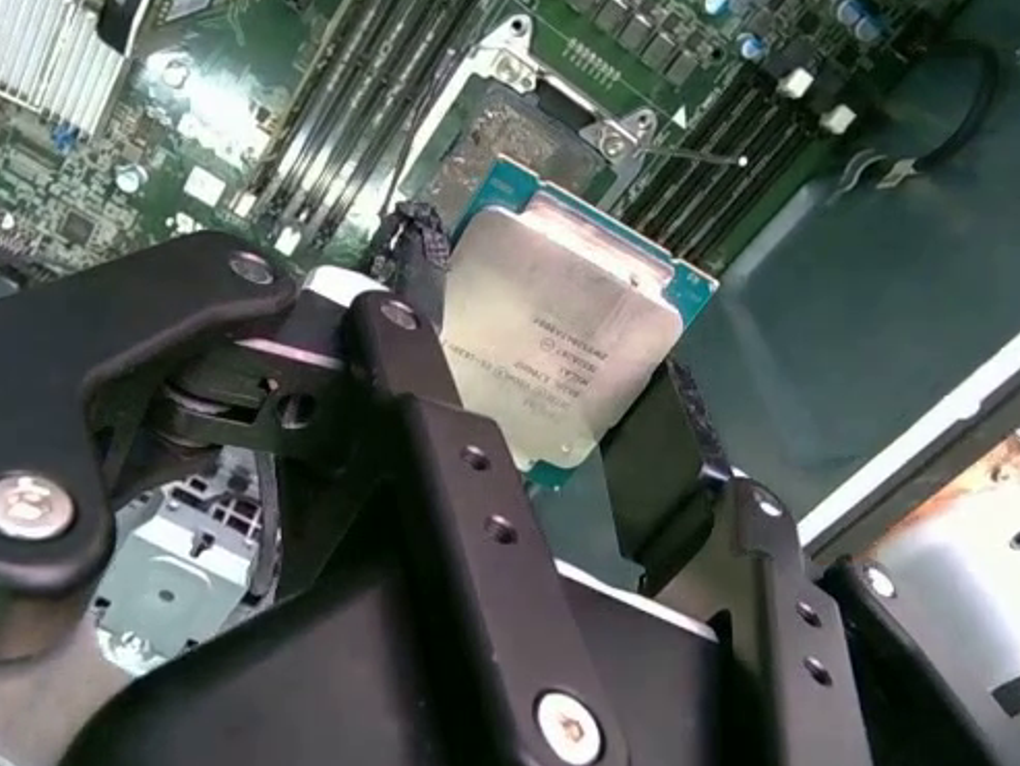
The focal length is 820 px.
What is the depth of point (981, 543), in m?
0.377
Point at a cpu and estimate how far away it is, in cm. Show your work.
Position in the image: (567, 338)
Endpoints: (448, 267), (641, 390)
Size in pixels = sqrt((641 - 448)^2 + (390 - 267)^2) = 229 px
Physical size: about 4.3 cm
Distance = focal length * physical size / size in pixels = 820 * 4.3 / 229 = 15.4 cm
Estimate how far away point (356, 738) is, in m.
0.063
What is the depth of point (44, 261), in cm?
33.7
